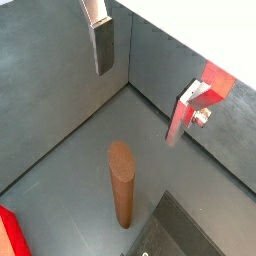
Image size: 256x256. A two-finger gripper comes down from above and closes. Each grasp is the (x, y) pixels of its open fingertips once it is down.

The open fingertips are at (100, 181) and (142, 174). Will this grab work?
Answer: Yes

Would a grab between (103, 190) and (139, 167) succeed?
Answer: Yes

